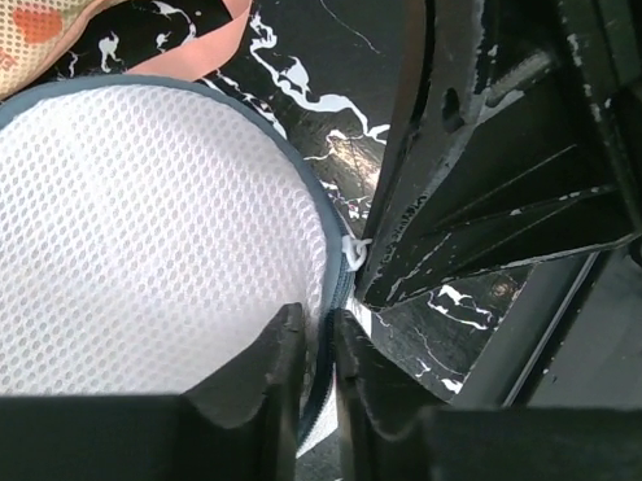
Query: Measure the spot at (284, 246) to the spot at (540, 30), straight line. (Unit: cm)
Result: approx. 9.3 cm
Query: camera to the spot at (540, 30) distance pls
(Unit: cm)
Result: approx. 8.9 cm
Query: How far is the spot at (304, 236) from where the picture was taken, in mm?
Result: approx. 155 mm
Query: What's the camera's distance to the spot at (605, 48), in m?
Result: approx. 0.084 m
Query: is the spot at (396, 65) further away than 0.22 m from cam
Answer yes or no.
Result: yes
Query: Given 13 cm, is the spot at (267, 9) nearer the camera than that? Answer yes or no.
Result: no
